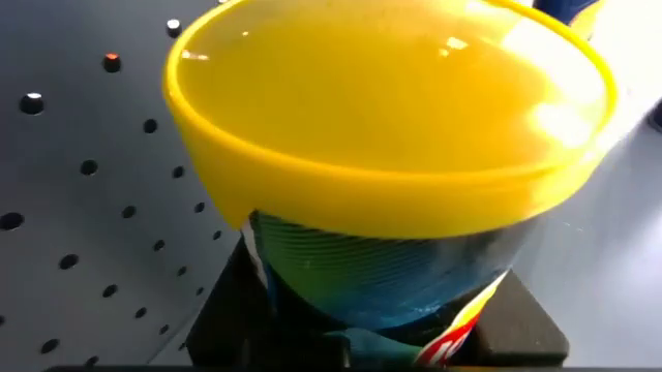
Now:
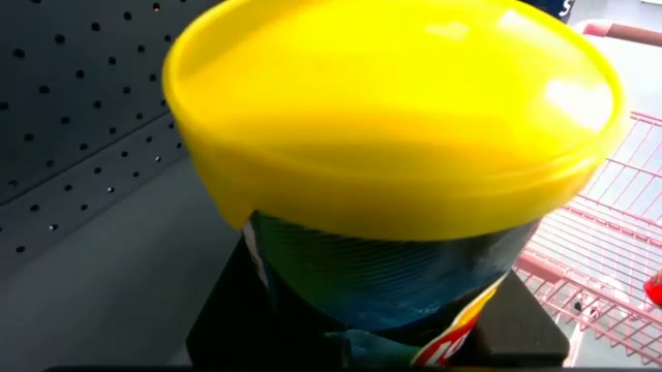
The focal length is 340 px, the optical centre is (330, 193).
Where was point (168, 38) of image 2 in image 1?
hidden
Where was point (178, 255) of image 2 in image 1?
out of view
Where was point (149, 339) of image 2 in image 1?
out of view
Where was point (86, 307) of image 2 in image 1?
out of view
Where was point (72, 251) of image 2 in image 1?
out of view
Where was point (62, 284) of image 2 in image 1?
out of view
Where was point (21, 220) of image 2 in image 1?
out of view
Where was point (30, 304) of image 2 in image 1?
out of view
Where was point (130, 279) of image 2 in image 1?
out of view
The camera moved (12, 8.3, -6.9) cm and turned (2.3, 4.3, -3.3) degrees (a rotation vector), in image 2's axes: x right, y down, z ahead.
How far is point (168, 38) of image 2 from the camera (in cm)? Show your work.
In image 1: hidden, so can't triangulate
Estimated depth: about 27.7 cm
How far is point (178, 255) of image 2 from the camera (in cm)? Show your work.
In image 1: out of view, so can't triangulate
Estimated depth: about 25.2 cm
